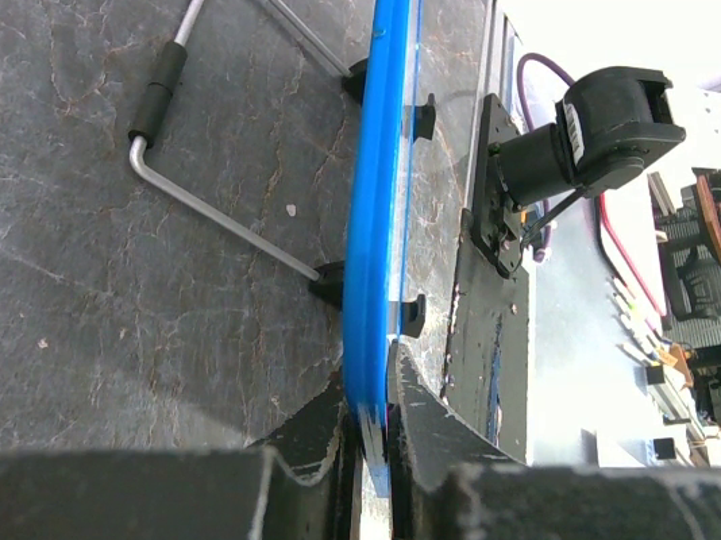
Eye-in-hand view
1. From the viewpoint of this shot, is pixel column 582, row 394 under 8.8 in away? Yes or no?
No
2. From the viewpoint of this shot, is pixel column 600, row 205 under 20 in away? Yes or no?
No
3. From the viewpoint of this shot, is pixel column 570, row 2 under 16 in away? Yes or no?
No
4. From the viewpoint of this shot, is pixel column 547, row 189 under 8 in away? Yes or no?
No
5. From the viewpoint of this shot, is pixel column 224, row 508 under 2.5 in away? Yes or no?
Yes
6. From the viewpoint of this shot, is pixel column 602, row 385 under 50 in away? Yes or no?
Yes
